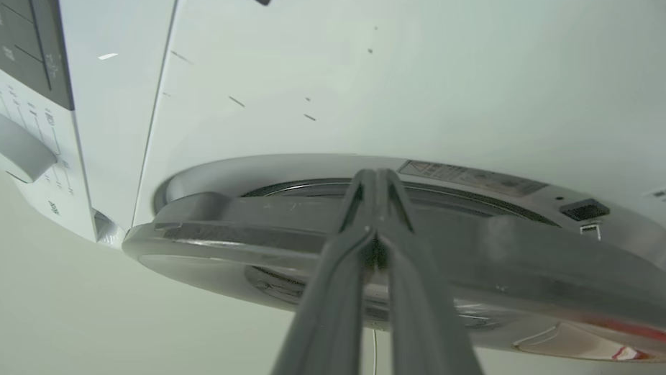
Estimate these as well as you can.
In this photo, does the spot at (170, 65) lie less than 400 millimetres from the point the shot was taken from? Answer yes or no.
yes

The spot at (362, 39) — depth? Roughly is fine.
122 millimetres

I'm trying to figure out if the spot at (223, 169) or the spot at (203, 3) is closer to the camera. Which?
the spot at (203, 3)

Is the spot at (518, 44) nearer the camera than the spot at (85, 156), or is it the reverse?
the spot at (518, 44)

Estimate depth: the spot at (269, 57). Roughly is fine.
142 millimetres

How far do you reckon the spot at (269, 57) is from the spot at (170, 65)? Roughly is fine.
51 millimetres

